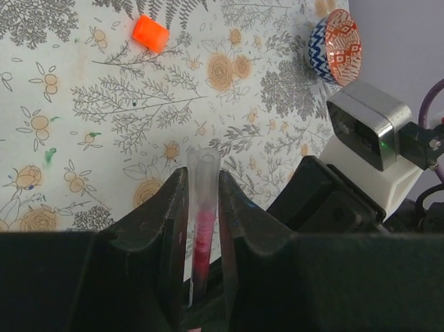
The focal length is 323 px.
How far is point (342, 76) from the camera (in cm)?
52.3
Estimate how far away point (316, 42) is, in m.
0.465
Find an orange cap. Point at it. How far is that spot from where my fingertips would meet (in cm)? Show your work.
Where the fingertips would meet: at (202, 177), depth: about 14.9 cm
Orange cap: at (150, 33), depth: about 30.9 cm
Ahead = object depth - fingertip depth = 30.9 - 14.9 = 16.0 cm
Right of the fingertips: about -5.2 cm
Down from the fingertips: about -12.0 cm
Distance = sqrt(ahead^2 + right^2 + down^2) = sqrt(16.0^2 + (-5.2)^2 + (-12.0)^2) = 20.7 cm
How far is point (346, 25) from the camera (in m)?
0.513
